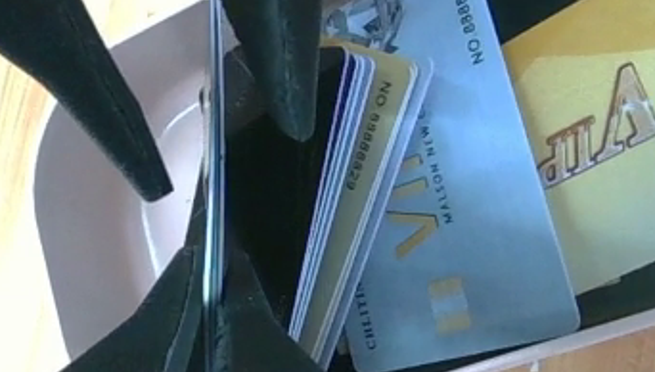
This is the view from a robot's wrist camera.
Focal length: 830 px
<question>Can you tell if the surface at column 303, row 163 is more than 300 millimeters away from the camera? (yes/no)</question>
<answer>No</answer>
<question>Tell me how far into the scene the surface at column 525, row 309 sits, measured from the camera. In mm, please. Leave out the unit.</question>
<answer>170</answer>
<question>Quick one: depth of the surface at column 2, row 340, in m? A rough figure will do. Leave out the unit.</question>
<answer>0.25</answer>
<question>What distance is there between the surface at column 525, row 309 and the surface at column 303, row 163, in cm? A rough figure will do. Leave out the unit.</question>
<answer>5</answer>
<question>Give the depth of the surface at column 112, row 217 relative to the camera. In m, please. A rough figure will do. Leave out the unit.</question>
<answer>0.22</answer>
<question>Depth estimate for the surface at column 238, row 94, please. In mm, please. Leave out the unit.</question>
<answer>188</answer>
